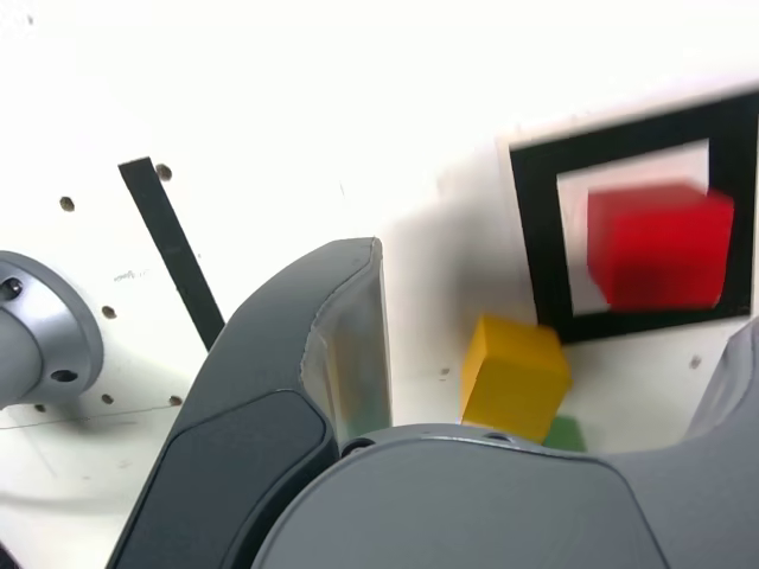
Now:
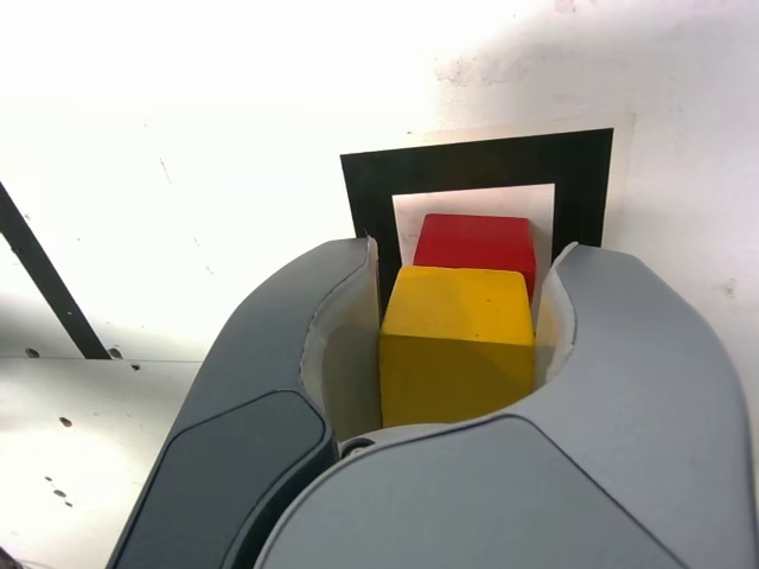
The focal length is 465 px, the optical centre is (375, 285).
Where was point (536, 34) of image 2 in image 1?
[686, 19]
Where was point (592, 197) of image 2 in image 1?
[744, 151]
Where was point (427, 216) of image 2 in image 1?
[591, 192]
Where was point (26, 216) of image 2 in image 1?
[198, 255]
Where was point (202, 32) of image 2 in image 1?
[390, 60]
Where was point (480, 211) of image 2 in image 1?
[639, 181]
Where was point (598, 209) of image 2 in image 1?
[750, 162]
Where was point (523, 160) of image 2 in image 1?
[678, 128]
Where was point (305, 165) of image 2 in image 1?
[476, 163]
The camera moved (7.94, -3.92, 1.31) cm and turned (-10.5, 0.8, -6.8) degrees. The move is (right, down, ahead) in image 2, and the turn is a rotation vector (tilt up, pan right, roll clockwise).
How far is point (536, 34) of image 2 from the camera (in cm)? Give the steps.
Match in image 1: (686, 19)
Lens distortion: small
Corrected for the turn = (686, 19) rotated by (10.5, -0.8, 6.8) degrees = (753, -59)
Shift in x = 753 − 536 = 217 px
Pixels from centre = 753 − 375 = 378 px
Depth = (focal length × move right − pixels from centre × move ahead) / shift = (465 × 7.94 − 378 × 1.31) / 217 = (3692.1 − 495.18) / 217 = 3196.92 / 217 = 14.7 cm
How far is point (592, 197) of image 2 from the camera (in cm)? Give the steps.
Match in image 1: (744, 151)
Lens distortion: small
Corrected for the turn = (744, 151) rotated by (10.5, -0.8, 6.8) degrees = (776, 103)
Shift in x = 776 − 592 = 184 px
Pixels from centre = 776 − 375 = 401 px
Depth = (focal length × move right − pixels from centre × move ahead) / shift = (465 × 7.94 − 401 × 1.31) / 184 = (3692.1 − 525.31) / 184 = 3166.79 / 184 = 17.2 cm
